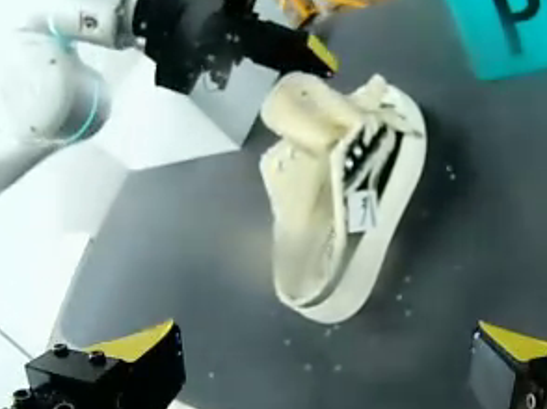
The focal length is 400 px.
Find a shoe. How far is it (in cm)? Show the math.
Pixel: (341, 171)
Opposite edges: (343, 95), (343, 318)
Apparent span = 318 − 95 = 223 px
Real span ≈ 19.7 cm
Depth = focal length × real span ÷ apparent span = 400 × 19.7 ÷ 223 = 35.3 cm
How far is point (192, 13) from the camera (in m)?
0.286
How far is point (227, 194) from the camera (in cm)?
55.1
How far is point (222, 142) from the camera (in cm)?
59.8
